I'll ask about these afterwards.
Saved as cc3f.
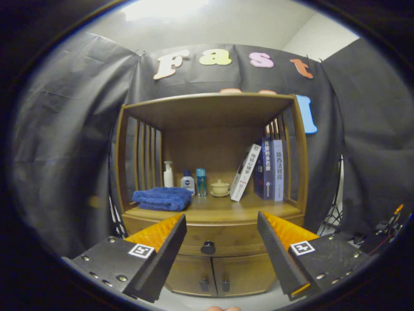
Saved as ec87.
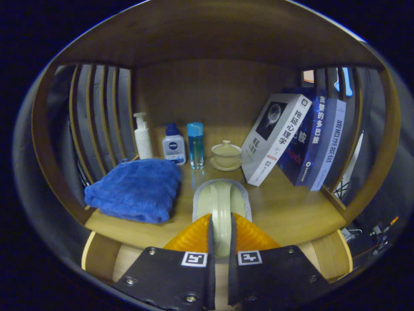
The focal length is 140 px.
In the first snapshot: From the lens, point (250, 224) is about 305 millimetres away.
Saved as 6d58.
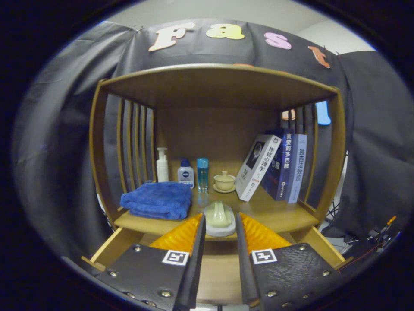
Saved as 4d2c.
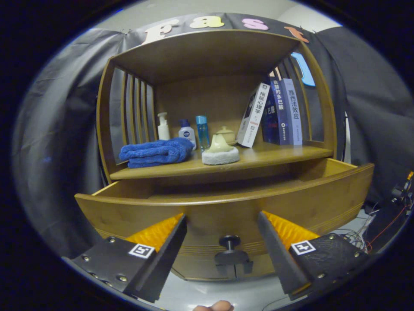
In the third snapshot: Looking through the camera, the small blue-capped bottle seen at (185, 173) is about 533 millimetres away.
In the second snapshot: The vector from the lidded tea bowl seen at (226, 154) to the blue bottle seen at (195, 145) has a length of 86 millimetres.
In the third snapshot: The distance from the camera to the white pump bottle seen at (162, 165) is 532 millimetres.
